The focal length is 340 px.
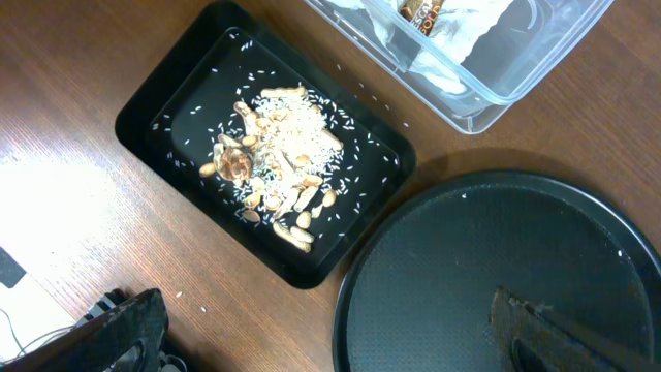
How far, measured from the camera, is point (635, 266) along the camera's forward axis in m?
0.364

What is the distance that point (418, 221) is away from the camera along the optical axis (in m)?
0.371

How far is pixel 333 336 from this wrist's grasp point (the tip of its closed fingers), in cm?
29.6

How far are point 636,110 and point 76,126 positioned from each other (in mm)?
638

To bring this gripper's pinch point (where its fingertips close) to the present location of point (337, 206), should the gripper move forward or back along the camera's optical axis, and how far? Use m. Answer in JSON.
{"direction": "forward", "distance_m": 0.280}

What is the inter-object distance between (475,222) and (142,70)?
41.6 centimetres

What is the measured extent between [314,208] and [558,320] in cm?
31.1

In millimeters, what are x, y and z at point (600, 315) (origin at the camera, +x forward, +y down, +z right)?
(366, 142, 296)

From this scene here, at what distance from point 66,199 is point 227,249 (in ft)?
0.644

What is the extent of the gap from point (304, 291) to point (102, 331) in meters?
0.319

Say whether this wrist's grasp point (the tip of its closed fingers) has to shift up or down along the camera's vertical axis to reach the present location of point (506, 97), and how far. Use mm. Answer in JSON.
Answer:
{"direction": "up", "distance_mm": 106}

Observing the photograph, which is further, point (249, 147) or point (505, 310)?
point (249, 147)

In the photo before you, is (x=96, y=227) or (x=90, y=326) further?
(x=96, y=227)

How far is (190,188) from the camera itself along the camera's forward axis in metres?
0.373

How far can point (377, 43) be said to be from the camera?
0.369 metres

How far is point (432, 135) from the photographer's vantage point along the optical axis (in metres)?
0.376

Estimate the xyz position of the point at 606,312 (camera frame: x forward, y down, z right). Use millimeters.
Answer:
(366, 138, 303)

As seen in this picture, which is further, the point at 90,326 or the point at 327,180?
the point at 327,180

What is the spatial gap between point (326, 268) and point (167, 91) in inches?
10.33

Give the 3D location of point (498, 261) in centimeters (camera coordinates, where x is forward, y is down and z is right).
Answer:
(37.0, 8.3, 18.4)

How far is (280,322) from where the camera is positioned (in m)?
0.376

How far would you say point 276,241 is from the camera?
1.230 ft

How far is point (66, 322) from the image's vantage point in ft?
1.245

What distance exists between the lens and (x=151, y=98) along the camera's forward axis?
1.182ft

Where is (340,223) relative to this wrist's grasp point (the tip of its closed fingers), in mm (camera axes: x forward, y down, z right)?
(279, 7, 10)
